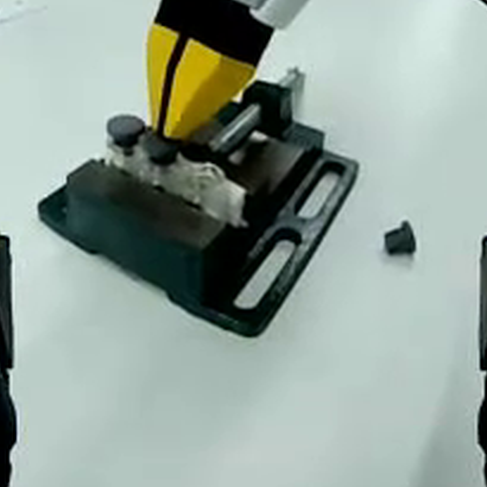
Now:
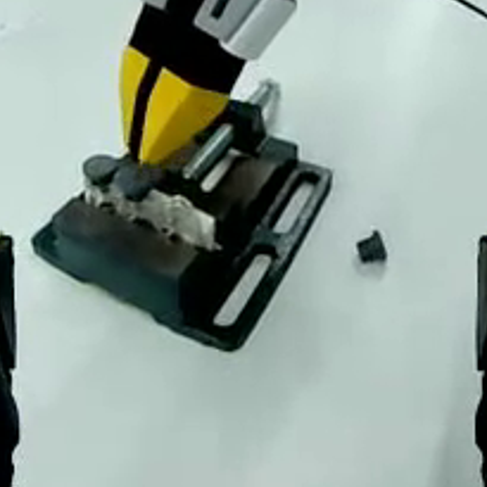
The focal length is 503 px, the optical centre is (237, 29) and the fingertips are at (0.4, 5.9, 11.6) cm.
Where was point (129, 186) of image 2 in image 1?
[155, 148]
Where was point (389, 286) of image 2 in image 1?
[415, 280]
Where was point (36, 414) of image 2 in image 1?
[32, 391]
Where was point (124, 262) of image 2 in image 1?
[142, 233]
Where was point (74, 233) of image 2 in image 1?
[90, 197]
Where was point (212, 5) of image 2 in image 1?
out of view
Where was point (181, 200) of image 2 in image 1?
[211, 168]
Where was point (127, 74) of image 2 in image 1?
[153, 50]
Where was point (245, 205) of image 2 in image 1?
[272, 186]
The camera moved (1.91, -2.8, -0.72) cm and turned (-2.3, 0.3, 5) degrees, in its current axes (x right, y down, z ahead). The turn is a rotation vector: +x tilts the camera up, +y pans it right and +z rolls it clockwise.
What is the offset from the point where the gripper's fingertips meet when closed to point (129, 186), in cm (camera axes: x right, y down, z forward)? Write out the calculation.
Same point in image 1: (155, 148)
Lens distortion: too large to triangulate
Depth by eye ≈ 23.2 cm
Right of the camera ≈ -5.2 cm
Down from the camera ≈ 7.6 cm
From the fingertips = (right, down, depth) − fingertips = (-5.2, 7.6, 23.2) − (0.4, 5.9, 11.6) = (-5.6, 1.7, 11.6) cm
Between the fingers? no
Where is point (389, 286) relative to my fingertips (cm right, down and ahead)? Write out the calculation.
Same point in image 1: (415, 280)
Lens distortion: too large to triangulate
Depth by eye ≈ 24.2 cm
Right of the camera ≈ 8.4 cm
Down from the camera ≈ 14.2 cm
From the fingertips = (right, down, depth) − fingertips = (8.4, 14.2, 24.2) − (0.4, 5.9, 11.6) = (8.0, 8.3, 12.6) cm
Between the fingers? no
